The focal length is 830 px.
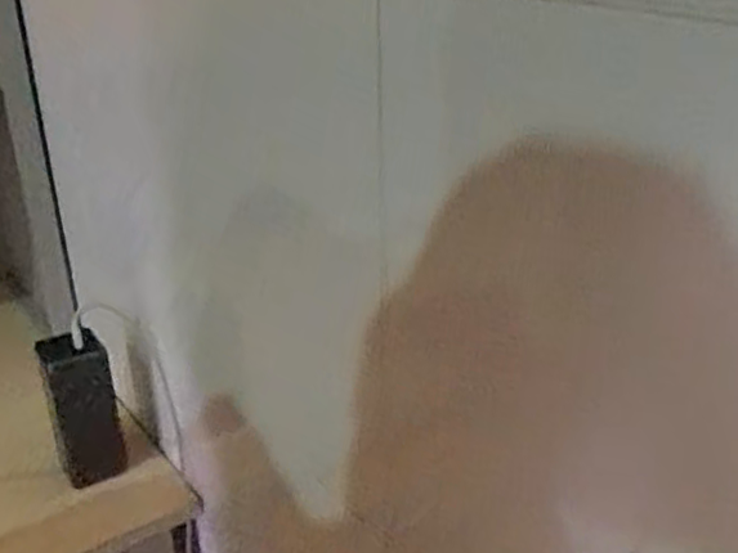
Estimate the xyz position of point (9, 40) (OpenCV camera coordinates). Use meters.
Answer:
(-0.337, -0.222, 0.797)

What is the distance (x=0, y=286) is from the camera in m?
1.14

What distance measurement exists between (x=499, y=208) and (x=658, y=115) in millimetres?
71

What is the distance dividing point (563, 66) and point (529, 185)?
47 millimetres

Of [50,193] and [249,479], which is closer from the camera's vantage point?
[249,479]

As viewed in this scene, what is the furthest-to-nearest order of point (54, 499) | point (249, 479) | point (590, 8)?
point (54, 499) > point (249, 479) > point (590, 8)

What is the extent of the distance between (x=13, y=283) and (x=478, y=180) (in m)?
0.96

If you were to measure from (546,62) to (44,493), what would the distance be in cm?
61.0

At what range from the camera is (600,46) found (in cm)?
28.0

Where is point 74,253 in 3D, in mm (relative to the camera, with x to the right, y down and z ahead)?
(-307, -24, 884)

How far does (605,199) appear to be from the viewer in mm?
288

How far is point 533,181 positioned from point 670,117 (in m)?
0.06

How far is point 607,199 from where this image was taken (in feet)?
0.94

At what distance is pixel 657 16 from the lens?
238 millimetres

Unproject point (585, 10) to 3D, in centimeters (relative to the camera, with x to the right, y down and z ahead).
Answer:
(6.9, -8.5, 26.1)

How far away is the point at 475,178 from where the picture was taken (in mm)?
332

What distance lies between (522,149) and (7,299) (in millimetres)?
985

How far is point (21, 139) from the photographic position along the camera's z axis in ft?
2.79

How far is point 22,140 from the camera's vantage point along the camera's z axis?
846 millimetres

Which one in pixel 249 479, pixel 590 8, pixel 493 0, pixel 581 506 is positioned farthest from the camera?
pixel 249 479

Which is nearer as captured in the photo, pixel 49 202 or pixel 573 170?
pixel 573 170

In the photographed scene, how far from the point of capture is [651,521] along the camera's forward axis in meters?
0.30

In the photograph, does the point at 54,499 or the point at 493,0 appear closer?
the point at 493,0
